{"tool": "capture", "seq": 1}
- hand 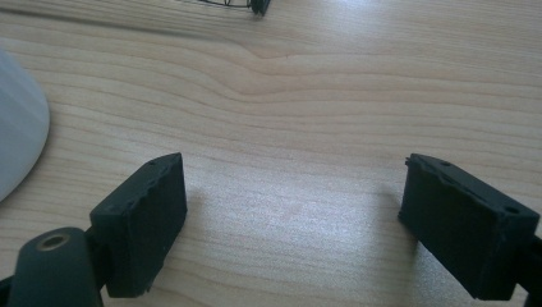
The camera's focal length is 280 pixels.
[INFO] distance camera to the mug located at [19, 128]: 10.1 centimeters.
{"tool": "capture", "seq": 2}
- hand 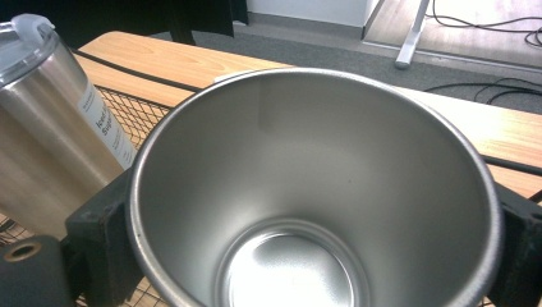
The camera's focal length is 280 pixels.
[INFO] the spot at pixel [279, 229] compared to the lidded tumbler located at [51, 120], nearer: The spot at pixel [279, 229].
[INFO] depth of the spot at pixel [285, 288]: 10.4 centimeters.
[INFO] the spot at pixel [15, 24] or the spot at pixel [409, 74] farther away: The spot at pixel [409, 74].
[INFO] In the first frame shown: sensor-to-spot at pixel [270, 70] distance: 13.7 centimeters.
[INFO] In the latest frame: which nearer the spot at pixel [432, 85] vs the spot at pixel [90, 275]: The spot at pixel [90, 275].
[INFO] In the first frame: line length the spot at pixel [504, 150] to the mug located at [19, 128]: 19.2 centimeters.
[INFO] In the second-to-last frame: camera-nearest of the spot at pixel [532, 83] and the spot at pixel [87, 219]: The spot at pixel [87, 219].
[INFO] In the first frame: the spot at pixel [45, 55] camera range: 14.2 centimeters.
